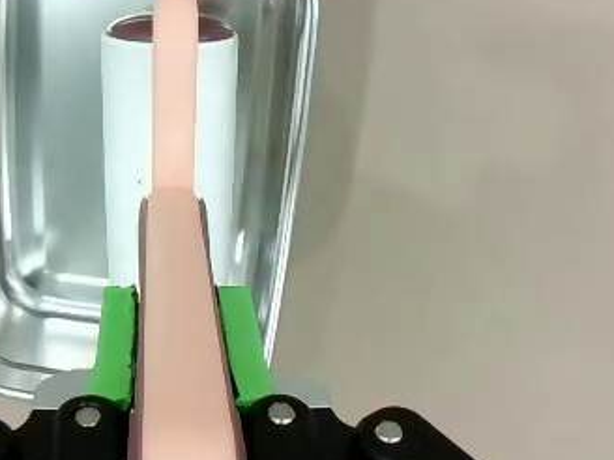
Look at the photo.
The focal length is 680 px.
| pixel x=440, y=45 depth estimate | 251mm |
| farther item, pixel x=311, y=275 vs the roll at x=126, y=135 | pixel x=311, y=275 |
| closer to viewer pixel x=534, y=109 vs the lint roller at x=176, y=268 | the lint roller at x=176, y=268 |
